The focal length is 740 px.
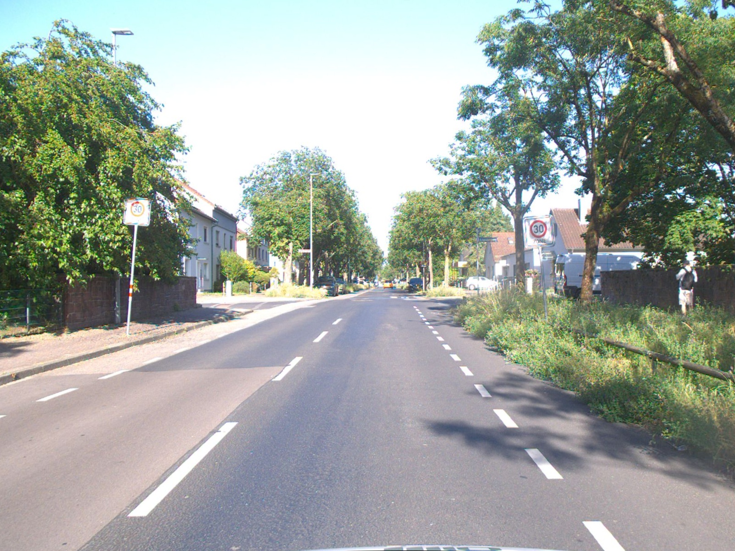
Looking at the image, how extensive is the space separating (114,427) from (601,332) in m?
7.13

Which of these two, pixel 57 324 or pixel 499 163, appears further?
pixel 499 163

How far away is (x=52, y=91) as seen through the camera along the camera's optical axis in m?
17.7

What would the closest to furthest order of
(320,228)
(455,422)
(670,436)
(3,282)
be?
(670,436) → (455,422) → (3,282) → (320,228)

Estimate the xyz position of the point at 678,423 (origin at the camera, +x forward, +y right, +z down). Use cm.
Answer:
(642, 274, 124)

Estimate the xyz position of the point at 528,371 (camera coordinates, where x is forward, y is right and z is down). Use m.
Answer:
(12.02, 2.62, 1.49)

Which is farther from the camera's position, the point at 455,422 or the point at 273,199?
the point at 273,199

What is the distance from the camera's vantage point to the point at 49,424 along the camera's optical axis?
8.21 metres

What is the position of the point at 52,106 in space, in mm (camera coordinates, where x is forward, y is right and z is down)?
(18287, -7597, -3895)

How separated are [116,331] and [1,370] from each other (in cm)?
775

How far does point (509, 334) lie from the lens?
48.5 ft

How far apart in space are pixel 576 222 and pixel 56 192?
40.5m

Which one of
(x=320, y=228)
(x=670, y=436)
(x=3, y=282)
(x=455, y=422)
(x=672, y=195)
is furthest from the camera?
(x=320, y=228)

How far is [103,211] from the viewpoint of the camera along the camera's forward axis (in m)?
19.4

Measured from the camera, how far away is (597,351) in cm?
1061

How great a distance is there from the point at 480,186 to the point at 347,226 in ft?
139

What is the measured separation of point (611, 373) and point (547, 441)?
7.60 feet

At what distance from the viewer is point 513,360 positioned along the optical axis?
13340 mm

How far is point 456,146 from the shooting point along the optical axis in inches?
1153

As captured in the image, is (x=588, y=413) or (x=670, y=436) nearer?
(x=670, y=436)

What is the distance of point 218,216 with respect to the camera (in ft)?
224

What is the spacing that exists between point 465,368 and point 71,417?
6.29m

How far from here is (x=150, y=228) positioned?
868 inches
